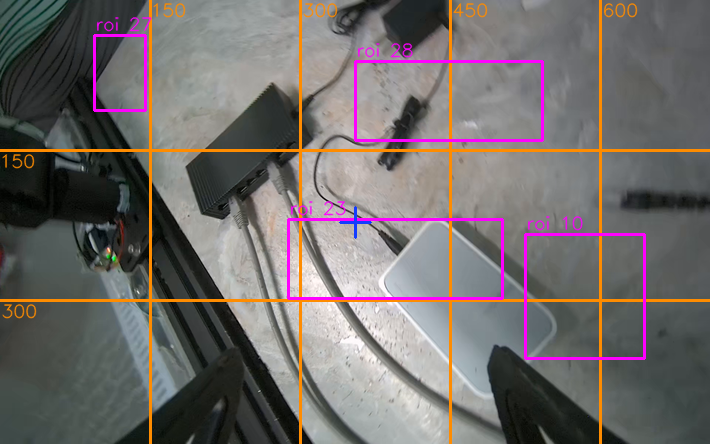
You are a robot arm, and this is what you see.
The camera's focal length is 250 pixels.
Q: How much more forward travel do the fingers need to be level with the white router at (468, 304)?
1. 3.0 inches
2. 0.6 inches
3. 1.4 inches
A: 1
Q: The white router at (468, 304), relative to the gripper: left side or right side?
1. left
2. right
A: 2
